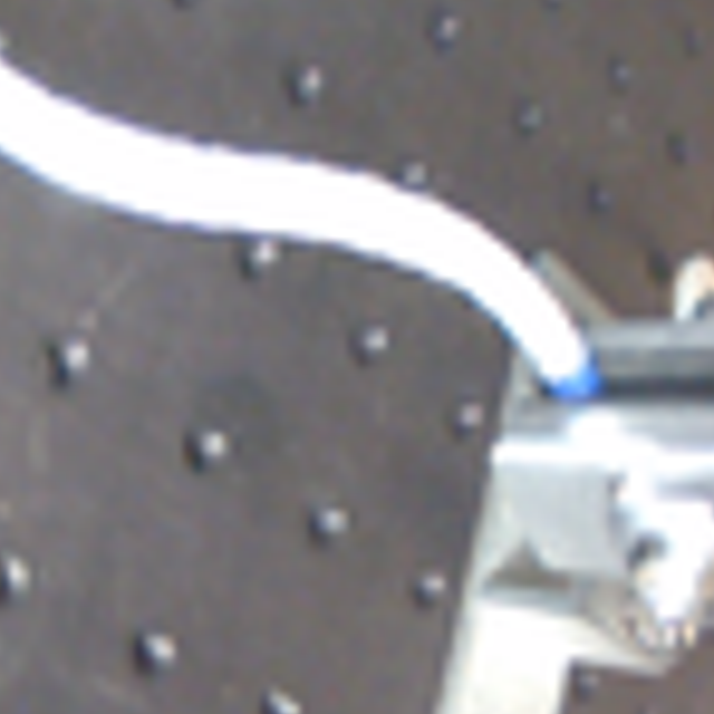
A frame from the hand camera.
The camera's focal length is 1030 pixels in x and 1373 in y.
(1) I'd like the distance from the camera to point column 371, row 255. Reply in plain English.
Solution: It's roughly 17.5 centimeters from the lens.
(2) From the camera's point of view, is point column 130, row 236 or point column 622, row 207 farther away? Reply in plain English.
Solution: Point column 622, row 207 lies farther out.
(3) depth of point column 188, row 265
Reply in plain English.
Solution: Looks like 15.3 centimeters.
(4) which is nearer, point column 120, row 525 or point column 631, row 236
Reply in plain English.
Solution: Closer: point column 120, row 525
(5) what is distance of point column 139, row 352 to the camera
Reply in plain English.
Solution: Roughly 14.8 centimeters from the viewpoint.
